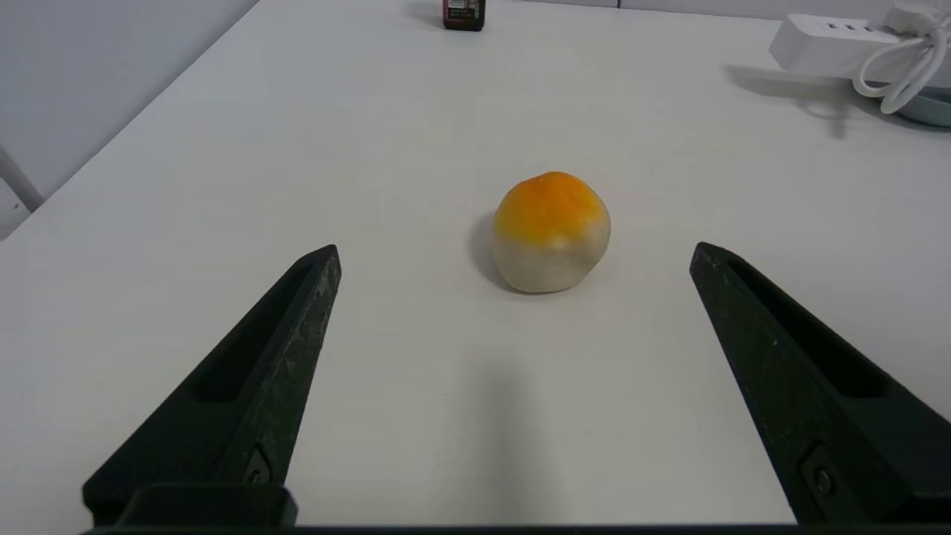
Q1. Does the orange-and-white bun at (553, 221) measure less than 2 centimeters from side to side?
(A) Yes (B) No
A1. (B) No

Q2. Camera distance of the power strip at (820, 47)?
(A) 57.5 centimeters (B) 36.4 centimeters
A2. (B) 36.4 centimeters

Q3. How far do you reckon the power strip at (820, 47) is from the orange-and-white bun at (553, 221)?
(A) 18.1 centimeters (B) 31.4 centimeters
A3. (B) 31.4 centimeters

